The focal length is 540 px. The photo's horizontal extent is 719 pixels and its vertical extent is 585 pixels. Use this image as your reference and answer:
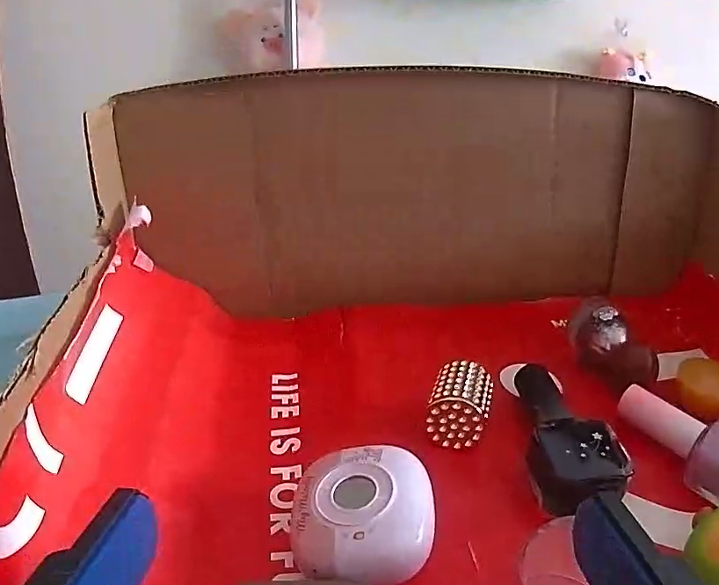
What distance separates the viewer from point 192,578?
0.499ft

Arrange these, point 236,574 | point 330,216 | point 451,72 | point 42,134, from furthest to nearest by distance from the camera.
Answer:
point 42,134, point 330,216, point 451,72, point 236,574

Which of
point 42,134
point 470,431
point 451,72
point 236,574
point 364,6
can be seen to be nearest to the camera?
point 236,574

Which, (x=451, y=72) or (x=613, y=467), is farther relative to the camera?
(x=451, y=72)

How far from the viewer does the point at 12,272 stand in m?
1.131

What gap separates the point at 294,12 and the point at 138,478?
3.068 ft

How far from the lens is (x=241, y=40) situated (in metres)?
0.953

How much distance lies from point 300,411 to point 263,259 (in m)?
0.094

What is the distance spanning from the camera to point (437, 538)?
0.169 meters

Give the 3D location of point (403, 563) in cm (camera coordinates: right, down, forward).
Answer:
(1.3, 7.9, 14.4)

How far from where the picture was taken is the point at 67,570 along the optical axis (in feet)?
0.240

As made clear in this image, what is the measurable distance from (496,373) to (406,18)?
3.188 feet

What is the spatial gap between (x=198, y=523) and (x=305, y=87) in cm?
20.1

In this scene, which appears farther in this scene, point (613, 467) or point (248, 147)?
point (248, 147)

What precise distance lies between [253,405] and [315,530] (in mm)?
96

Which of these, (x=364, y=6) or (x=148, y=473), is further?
(x=364, y=6)

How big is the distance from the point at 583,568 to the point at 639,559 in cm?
2.3

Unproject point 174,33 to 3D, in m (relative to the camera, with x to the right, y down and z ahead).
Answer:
(-0.385, -0.552, 1.007)

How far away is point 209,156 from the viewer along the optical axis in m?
0.263

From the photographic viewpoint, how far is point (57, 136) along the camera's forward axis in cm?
108.7

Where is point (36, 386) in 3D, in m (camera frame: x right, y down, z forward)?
(-0.108, 0.029, 0.156)

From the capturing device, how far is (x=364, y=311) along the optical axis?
0.992 ft

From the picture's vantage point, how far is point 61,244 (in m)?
1.208
